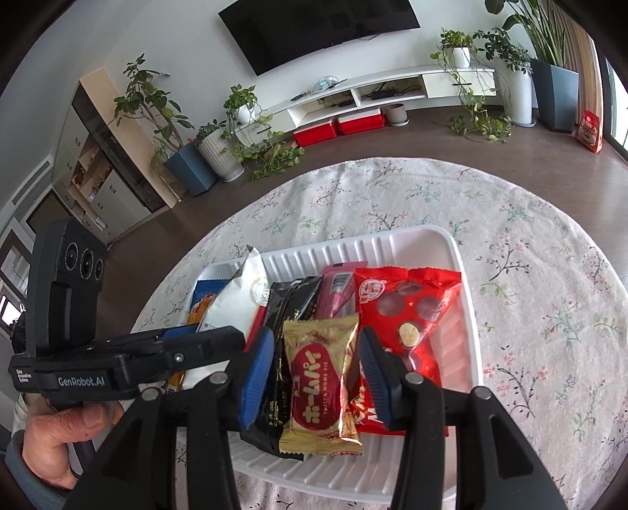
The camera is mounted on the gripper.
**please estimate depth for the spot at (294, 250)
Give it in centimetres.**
Approximately 23 cm.

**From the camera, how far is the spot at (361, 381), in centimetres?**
Approximately 13 cm.

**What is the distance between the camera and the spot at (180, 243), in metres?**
Approximately 1.77 m.

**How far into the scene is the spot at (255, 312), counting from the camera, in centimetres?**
Approximately 19 cm.

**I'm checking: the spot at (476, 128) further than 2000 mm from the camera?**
No.

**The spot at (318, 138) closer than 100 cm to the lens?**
No.

